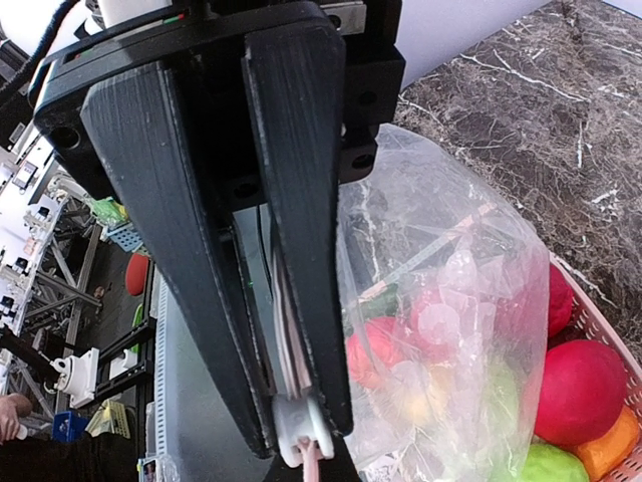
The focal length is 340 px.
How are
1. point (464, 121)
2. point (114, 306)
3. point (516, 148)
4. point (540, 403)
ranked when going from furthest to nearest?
point (114, 306), point (464, 121), point (516, 148), point (540, 403)

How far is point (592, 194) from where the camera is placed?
0.316m

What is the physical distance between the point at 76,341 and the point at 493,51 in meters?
3.587

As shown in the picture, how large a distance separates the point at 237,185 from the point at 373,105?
48 millimetres

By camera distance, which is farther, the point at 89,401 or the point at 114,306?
the point at 114,306

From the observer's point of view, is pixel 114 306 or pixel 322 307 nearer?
pixel 322 307

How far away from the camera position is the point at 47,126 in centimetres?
6.0

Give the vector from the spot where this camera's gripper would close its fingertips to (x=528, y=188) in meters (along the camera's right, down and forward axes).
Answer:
(0.276, -0.120, 0.282)

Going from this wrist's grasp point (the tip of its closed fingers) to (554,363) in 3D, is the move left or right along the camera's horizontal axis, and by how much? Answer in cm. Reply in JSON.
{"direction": "right", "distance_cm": 16.4}

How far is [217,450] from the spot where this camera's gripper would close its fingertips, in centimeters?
47.9

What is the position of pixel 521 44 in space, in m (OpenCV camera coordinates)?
(0.392, -0.368, 0.488)

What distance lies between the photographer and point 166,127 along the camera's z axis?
55 millimetres

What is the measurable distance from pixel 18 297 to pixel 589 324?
3.538m

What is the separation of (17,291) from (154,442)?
2879 millimetres

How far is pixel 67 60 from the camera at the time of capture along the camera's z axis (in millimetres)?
63

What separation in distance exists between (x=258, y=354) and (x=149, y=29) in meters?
0.076

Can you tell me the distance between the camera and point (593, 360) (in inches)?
6.37

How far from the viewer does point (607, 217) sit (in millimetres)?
294

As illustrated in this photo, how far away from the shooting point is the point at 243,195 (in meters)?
0.110

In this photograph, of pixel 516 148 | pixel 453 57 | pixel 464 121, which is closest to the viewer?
pixel 516 148

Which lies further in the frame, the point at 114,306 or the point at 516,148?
the point at 114,306

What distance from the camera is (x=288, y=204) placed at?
5.9 centimetres

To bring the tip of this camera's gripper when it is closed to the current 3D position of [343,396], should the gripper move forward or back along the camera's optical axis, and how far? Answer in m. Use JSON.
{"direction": "back", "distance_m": 0.036}

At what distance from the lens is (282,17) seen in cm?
6.2

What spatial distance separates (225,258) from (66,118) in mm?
50

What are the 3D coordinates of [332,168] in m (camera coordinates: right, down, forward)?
(0.004, -0.013, 0.060)

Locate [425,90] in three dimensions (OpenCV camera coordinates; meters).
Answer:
(0.213, -0.281, 0.576)
